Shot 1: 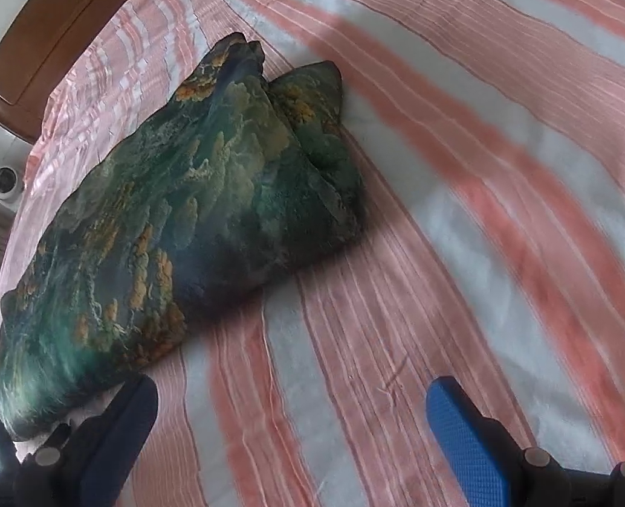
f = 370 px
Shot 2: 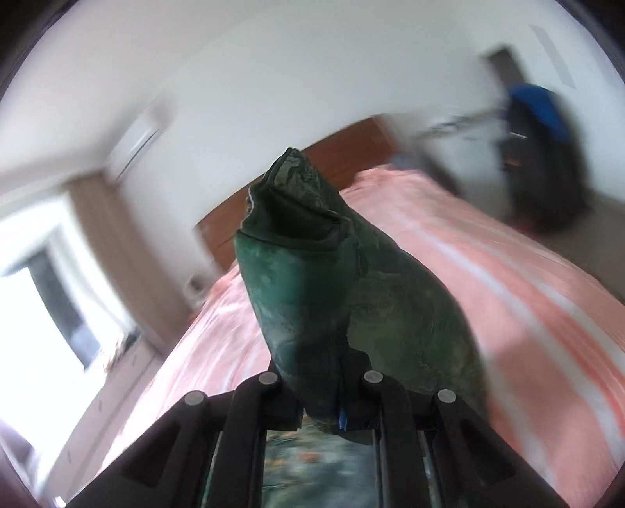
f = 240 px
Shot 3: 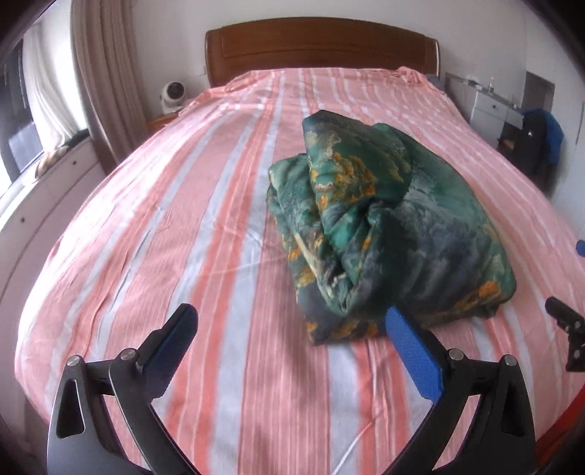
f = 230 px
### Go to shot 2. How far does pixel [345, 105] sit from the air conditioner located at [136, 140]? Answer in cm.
About 189.8 centimetres.

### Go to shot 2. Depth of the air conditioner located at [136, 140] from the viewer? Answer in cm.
Roughly 156.8 centimetres.

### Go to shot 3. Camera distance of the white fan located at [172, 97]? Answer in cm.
Maybe 135.6 centimetres.

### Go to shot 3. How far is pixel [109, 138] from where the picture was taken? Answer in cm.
It's 114.3 centimetres away.

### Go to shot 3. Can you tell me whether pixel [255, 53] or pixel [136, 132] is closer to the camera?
Pixel [255, 53], I think.

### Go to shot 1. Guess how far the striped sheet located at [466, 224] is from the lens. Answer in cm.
Depth: 18.6 centimetres.

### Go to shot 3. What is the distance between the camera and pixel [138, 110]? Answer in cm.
I'd estimate 133.2 centimetres.

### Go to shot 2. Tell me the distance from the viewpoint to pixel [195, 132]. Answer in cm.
I'd estimate 158.1 centimetres.

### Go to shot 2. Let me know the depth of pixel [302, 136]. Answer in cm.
Maybe 158.9 centimetres.

